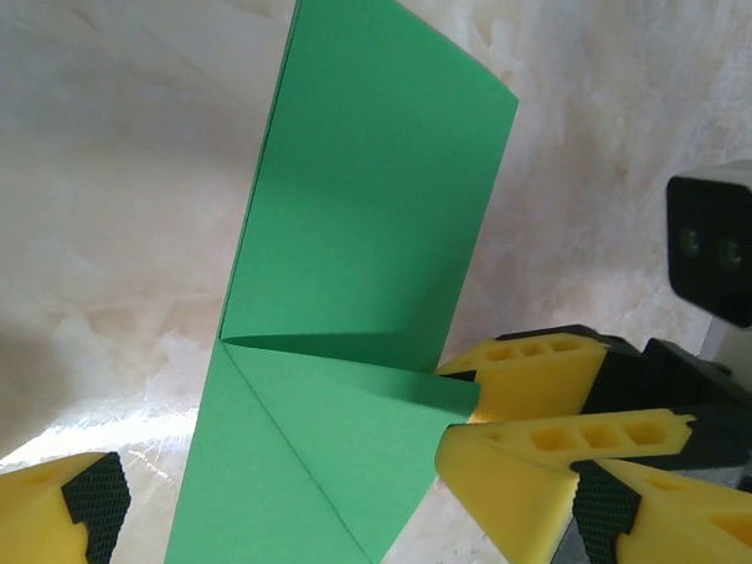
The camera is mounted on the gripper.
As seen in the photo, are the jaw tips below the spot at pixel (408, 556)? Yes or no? No.
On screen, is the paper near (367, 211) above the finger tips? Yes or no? Yes.
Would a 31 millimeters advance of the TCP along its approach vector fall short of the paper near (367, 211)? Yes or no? Yes.
